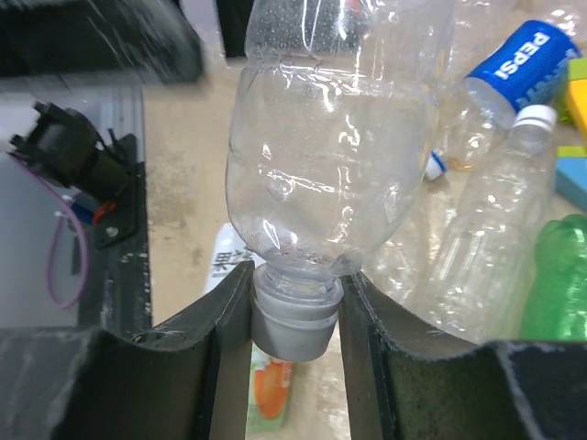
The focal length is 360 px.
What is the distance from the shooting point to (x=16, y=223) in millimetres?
605

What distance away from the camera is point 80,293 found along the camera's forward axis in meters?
0.464

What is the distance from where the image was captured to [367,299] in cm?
9.9

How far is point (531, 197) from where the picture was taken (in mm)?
264

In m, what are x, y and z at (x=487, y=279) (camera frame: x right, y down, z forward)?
(0.132, 0.038, 0.254)

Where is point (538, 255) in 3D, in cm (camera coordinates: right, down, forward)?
(17.1, 2.1, 25.7)

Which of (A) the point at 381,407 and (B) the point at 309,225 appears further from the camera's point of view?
(B) the point at 309,225

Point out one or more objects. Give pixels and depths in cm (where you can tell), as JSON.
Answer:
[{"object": "green bottle", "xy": [559, 275], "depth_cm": 23.6}, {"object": "clear plastic bottle", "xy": [330, 137]}, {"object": "Pepsi bottle", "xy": [518, 59], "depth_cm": 31.5}]

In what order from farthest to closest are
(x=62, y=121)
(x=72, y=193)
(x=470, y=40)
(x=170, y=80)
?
(x=72, y=193) → (x=62, y=121) → (x=470, y=40) → (x=170, y=80)

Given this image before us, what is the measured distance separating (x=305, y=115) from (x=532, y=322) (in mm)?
233

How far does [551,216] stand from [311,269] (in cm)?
27.5

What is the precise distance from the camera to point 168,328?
0.079 meters

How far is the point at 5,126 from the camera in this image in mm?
391

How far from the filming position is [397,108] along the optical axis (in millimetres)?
99

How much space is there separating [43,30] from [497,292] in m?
0.278

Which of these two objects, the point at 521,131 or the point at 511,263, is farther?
the point at 521,131

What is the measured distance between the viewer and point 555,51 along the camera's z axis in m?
0.310
